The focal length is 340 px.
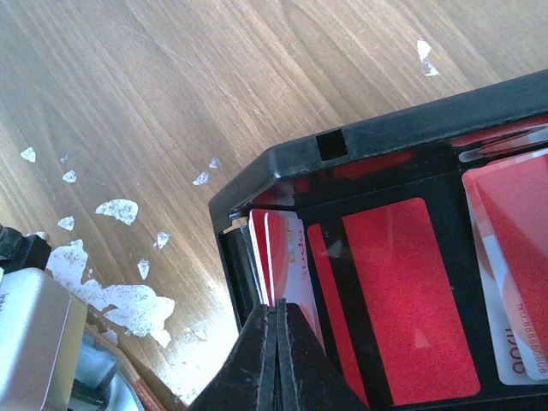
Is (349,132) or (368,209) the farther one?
(368,209)

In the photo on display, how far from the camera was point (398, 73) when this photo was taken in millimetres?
156

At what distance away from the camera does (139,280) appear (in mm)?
182

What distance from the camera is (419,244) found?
0.146m

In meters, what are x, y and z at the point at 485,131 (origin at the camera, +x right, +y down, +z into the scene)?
(0.051, -0.018, 0.081)

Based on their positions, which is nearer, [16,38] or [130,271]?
[130,271]

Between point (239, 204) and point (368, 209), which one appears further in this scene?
point (368, 209)

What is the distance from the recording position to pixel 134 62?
189mm

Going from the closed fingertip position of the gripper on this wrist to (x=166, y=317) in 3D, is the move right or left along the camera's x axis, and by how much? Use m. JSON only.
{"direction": "left", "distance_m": 0.058}

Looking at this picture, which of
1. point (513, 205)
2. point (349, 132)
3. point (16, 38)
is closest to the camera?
point (349, 132)

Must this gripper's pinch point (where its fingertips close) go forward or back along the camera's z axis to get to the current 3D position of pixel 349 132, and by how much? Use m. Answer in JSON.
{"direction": "back", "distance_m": 0.017}

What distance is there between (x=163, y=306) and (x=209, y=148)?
87 millimetres

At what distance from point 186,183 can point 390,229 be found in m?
0.105

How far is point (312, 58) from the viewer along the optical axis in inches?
6.54

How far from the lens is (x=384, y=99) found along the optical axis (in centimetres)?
15.7

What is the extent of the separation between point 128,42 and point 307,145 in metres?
0.165

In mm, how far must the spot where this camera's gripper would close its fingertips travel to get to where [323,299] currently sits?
64

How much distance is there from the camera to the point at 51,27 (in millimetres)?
204

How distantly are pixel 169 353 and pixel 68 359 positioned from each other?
8.4 cm

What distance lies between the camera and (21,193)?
0.203 meters

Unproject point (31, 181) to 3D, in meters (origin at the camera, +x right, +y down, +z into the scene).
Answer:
(-0.149, -0.016, 0.202)

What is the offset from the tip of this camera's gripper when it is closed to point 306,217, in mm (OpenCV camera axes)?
(14, -28, 60)

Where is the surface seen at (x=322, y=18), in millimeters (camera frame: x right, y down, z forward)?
(23, -94, 166)

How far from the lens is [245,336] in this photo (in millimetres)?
72

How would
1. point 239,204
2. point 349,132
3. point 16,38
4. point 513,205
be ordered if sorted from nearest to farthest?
point 349,132 < point 239,204 < point 513,205 < point 16,38

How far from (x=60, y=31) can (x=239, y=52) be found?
0.389 feet
